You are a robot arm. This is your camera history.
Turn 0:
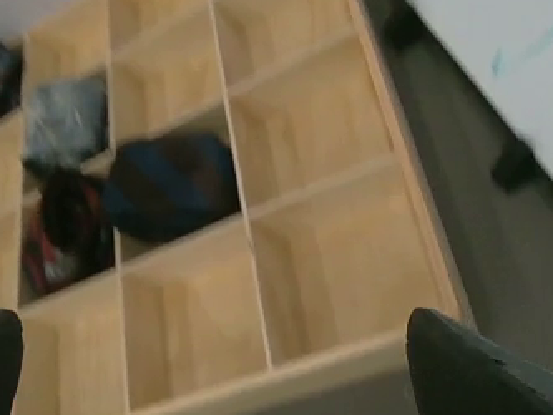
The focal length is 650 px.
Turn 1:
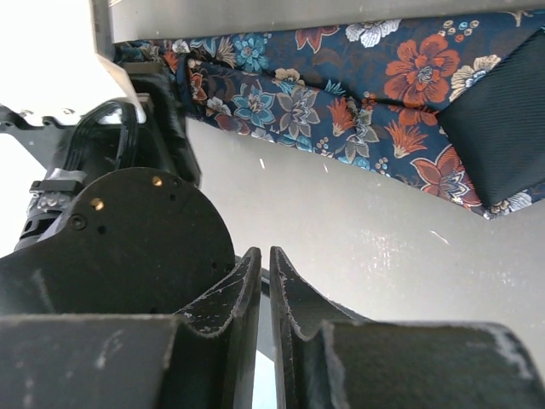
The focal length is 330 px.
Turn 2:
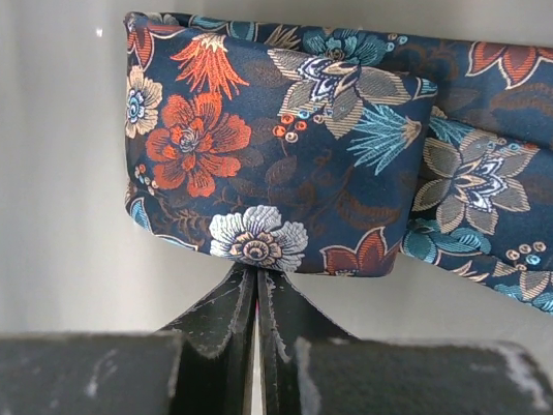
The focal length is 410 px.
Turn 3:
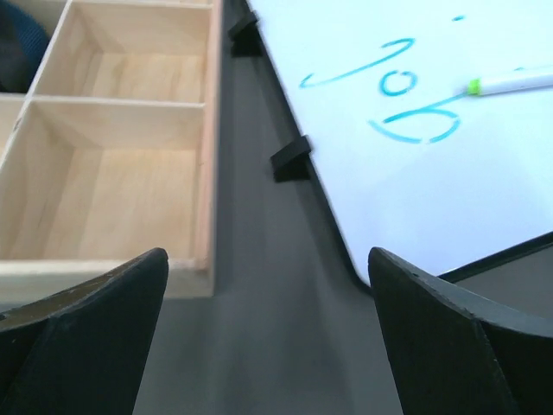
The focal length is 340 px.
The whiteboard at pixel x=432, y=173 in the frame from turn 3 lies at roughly 19 centimeters from the camera.
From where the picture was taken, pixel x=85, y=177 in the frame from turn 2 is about 22 centimeters away.
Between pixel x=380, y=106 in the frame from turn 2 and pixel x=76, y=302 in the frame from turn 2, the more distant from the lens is pixel x=76, y=302 in the frame from turn 2.
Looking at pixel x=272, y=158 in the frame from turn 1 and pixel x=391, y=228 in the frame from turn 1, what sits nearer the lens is pixel x=391, y=228 in the frame from turn 1.
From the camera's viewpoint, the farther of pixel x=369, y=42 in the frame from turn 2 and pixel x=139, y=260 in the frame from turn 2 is pixel x=139, y=260 in the frame from turn 2.
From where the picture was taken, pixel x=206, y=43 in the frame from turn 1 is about 23 centimeters away.
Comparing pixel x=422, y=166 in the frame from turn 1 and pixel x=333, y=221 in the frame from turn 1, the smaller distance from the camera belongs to pixel x=422, y=166 in the frame from turn 1.
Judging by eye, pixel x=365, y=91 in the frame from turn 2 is 10 centimeters from the camera.
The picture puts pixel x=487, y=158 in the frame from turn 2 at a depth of 12 centimeters.
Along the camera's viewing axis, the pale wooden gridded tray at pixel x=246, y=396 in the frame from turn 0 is 40 centimeters out.
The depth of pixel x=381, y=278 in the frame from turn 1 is 23 centimeters.
